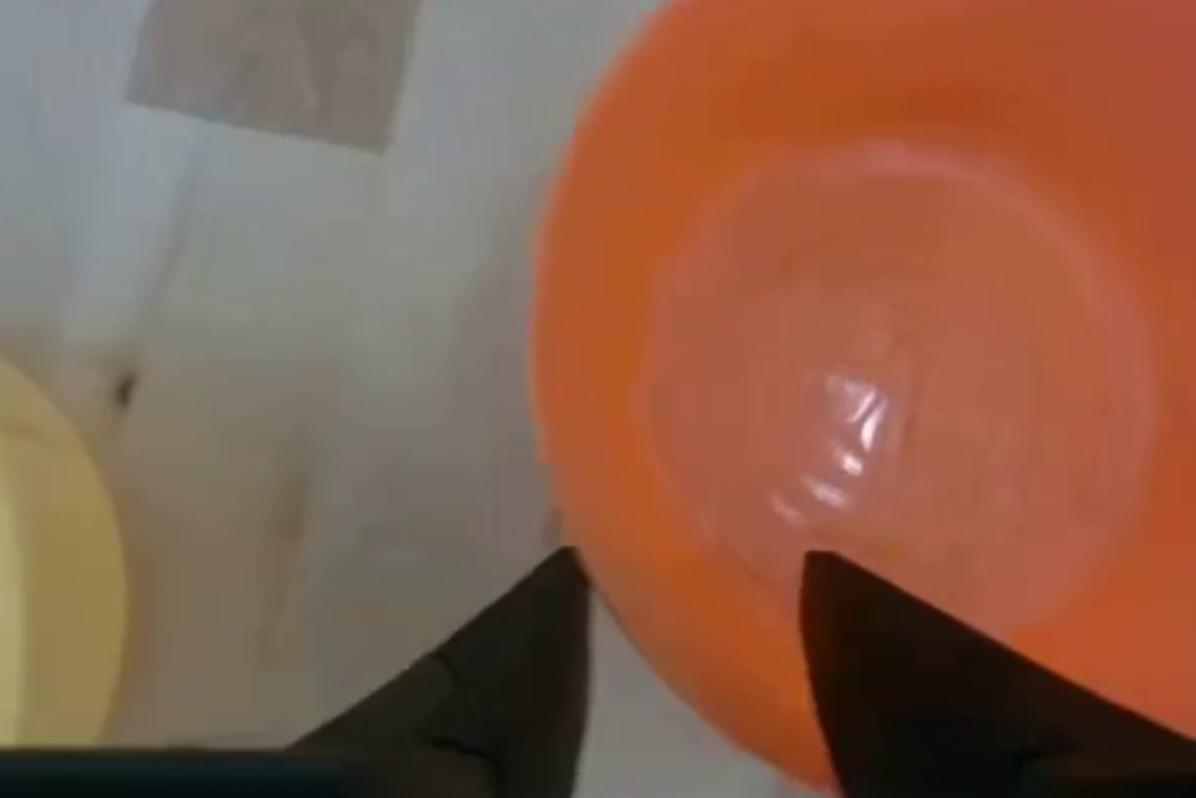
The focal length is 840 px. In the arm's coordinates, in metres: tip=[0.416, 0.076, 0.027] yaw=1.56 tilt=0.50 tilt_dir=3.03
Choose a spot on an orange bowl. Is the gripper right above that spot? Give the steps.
Orange bowl: at (988, 289)
Spot straight below the gripper: (692, 579)
Gap right in the picture ≈ 0.051 m
Gap up in the picture ≈ 0.047 m
Picture right, in the arm's axes = (cos(yaw), sin(yaw)) = (cos(1.56), sin(1.56)) = (0.011, 1.000)
Picture up, in the arm's axes = (-sin(yaw), cos(yaw)) = (-1.000, 0.011)
Move = gap right × picture right + gap up × picture up = 0.051 × (0.011, 1.000) + 0.047 × (-1.000, 0.011) = (-0.046, 0.052) m
Goal = tip + move = (0.416, 0.076) + (-0.046, 0.052) = (0.370, 0.128) m
Length of the move = √((-0.046)² + 0.052²) = 0.069 m
Lined up (within 0.02 m)? 0.069 ≥ 0.02, so no
